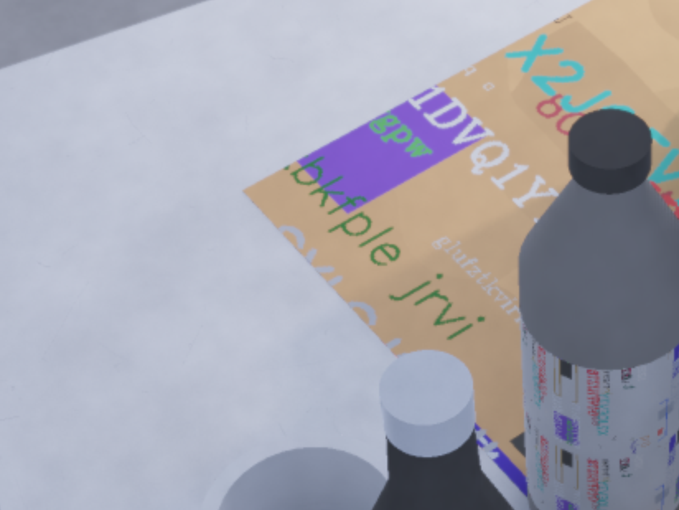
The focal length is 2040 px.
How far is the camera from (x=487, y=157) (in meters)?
1.028

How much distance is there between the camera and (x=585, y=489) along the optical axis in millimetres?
828

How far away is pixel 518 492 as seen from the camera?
89.3 cm

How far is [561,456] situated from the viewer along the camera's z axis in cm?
81.9

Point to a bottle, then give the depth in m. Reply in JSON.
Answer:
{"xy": [607, 349], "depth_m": 0.757}

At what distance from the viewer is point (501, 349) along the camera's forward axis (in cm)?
94.6

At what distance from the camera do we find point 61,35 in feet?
7.651

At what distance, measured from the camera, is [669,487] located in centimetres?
84.1
